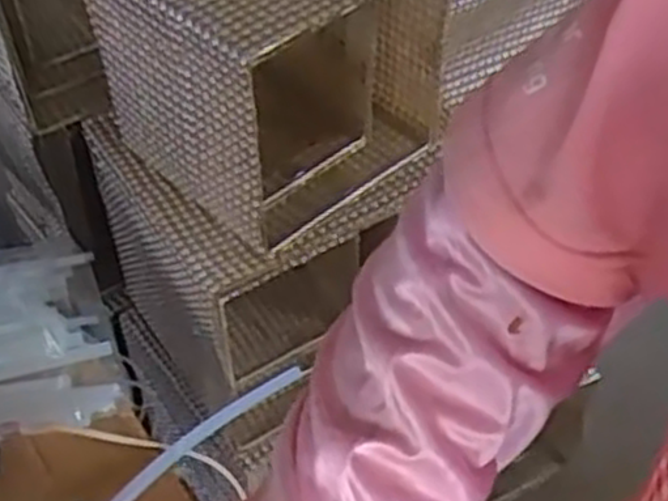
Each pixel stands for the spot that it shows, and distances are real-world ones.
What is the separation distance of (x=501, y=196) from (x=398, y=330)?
6.0cm

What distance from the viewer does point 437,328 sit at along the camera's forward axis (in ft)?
1.130

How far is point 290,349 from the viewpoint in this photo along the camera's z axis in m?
1.095

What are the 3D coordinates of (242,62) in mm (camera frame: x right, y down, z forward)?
(-64, -131, 691)

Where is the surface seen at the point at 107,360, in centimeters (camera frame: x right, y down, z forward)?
(-19.2, 9.4, 83.4)

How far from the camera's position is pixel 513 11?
3.769ft

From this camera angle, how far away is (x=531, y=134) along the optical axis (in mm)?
338

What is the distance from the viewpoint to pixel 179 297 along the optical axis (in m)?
0.907

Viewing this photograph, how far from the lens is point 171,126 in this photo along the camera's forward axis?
0.834 m

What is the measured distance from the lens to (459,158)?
365 millimetres

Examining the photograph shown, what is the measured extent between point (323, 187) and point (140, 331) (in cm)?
35.5

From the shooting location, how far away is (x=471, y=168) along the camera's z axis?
14.06 inches

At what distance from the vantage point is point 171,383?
1.097 meters

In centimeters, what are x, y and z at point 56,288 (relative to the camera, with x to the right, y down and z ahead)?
(-25.3, 3.6, 90.1)
